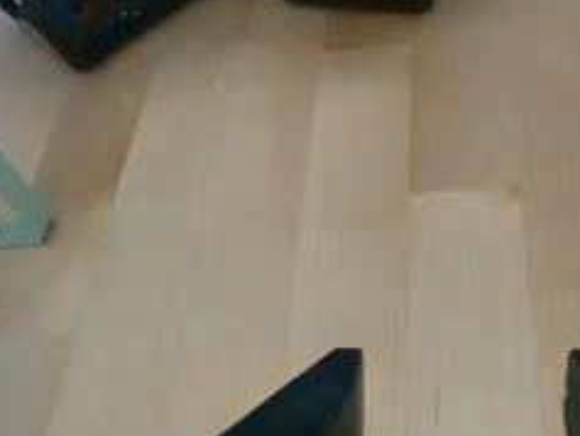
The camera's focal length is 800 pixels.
depth of point <209, 236>
No need to be exact.
Answer: 36 centimeters
If you measured from the camera, would point <297, 155> or point <515, 375> be closer?
Answer: point <515, 375>
What distance is point <47, 143> from the camera at? No need to be exact.
Answer: 43 centimeters
I want to know how far point <478, 42> is from the camera. No need to be exact.
Answer: 39 centimeters
